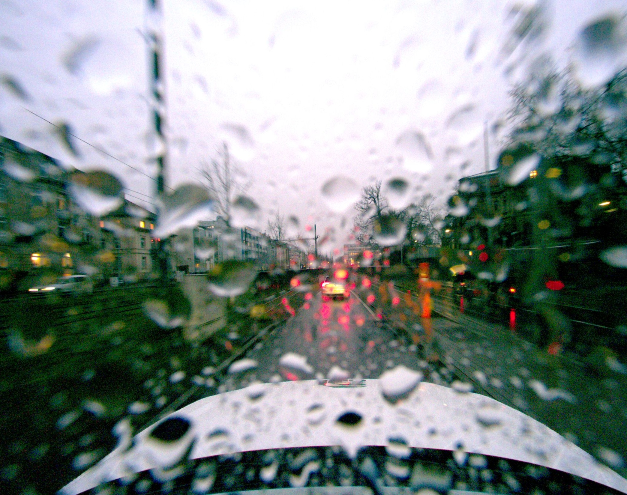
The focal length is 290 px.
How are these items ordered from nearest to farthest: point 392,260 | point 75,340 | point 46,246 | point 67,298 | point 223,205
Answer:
point 75,340
point 223,205
point 67,298
point 46,246
point 392,260

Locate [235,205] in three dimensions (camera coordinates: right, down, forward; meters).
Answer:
(-2.88, -1.55, 11.52)

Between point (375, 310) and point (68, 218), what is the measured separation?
46.0 meters

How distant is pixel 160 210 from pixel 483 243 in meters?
56.9

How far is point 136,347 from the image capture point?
5.94m

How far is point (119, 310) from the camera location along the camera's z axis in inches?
470

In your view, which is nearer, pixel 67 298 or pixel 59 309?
pixel 59 309

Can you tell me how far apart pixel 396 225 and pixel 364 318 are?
59.7 meters

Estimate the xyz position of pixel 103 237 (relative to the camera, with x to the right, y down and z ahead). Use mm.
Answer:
(-37945, -1636, 56959)

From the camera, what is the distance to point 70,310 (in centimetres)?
1336

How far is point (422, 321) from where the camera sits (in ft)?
24.3

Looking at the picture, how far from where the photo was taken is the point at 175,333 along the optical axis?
7130 millimetres

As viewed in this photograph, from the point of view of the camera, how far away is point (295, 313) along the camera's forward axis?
10.4m

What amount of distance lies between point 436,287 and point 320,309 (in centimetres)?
886

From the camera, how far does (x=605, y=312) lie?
306 inches

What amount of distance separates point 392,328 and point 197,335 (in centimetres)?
465

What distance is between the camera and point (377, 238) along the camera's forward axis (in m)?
68.2

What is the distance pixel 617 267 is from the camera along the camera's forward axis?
10.5 meters

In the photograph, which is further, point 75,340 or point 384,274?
point 384,274

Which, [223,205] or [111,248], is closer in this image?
[223,205]

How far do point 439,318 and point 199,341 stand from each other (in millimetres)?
5893

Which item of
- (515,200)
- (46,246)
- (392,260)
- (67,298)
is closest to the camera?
(67,298)

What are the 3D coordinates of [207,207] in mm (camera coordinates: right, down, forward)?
(-3809, -1420, 11160)
